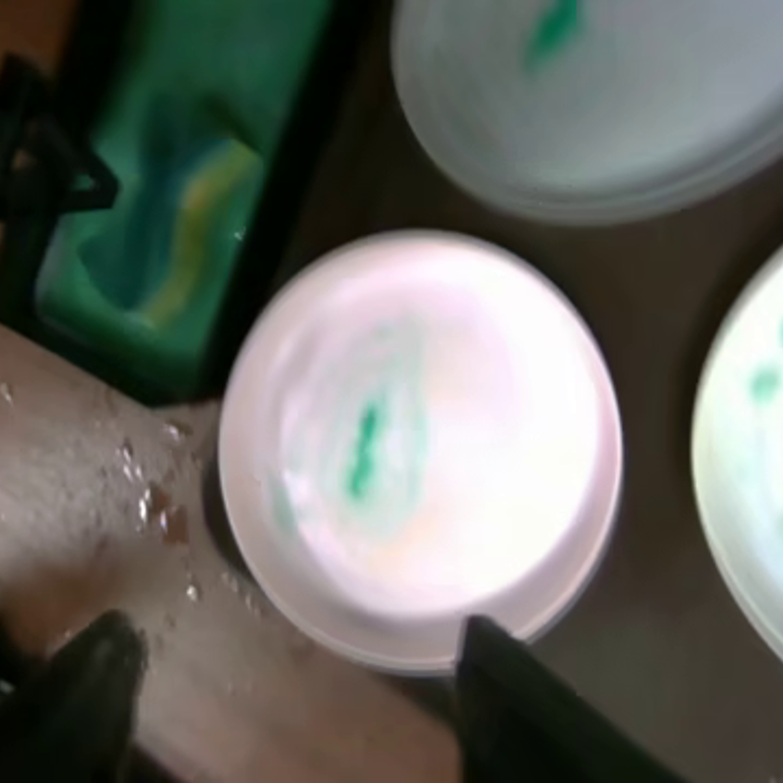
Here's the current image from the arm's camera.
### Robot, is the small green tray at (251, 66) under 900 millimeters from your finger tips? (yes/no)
yes

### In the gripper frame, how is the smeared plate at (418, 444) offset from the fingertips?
57 millimeters right, 86 millimeters down, 212 millimeters forward

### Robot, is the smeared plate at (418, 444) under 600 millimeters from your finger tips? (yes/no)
yes

